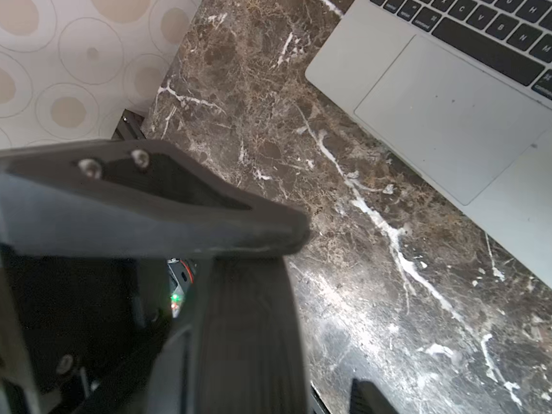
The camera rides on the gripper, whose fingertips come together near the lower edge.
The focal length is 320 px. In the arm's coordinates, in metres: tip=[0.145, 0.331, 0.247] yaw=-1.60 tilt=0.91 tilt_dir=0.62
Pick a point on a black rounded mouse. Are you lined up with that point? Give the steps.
Black rounded mouse: at (243, 354)
Where the gripper would land if lowered vertically: (425, 330)
Gap right in the image ≈ 0.018 m (as if seen from straight overhead; perspective puts the point's pixel left of the landing spot)
Gap up in the image ≈ 0.018 m (as if seen from straight overhead; perspective puts the point's pixel below the landing spot)
Image right, in the arm's axes = (cos(yaw), sin(yaw)) = (cos(-1.60), sin(-1.60)) = (-0.029, -1.000)
Image up, in the arm's axes = (-sin(yaw), cos(yaw)) = (1.000, -0.029)
Move = gap right × image right + gap up × image up = 0.018 × (-0.029, -1.000) + 0.018 × (1.000, -0.029) = (0.017, -0.019) m
New position = tip + move = (0.145, 0.331) + (0.017, -0.019) = (0.162, 0.312) m
Distance to move = √(0.017² + (-0.019)²) = 0.025 m
Lined up (within 0.02 m)? 0.025 ≥ 0.02, so no
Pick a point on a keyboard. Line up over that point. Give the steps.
Keyboard: at (544, 2)
Where the gripper would land if lowered vertically: (425, 330)
Gap right in the image ≈ 0.107 m
Gap up in the image ≈ 0.230 m
Image right, in the arm's axes = (cos(yaw), sin(yaw)) = (cos(-1.60), sin(-1.60)) = (-0.029, -1.000)
Image up, in the arm's axes = (-sin(yaw), cos(yaw)) = (1.000, -0.029)
Move = gap right × image right + gap up × image up = 0.107 × (-0.029, -1.000) + 0.230 × (1.000, -0.029) = (0.227, -0.114) m
New position = tip + move = (0.145, 0.331) + (0.227, -0.114) = (0.372, 0.217) m
Distance to move = √(0.227² + (-0.114)²) = 0.254 m
Lined up to begin with (within 0.02 m)? 0.254 ≥ 0.02, so no
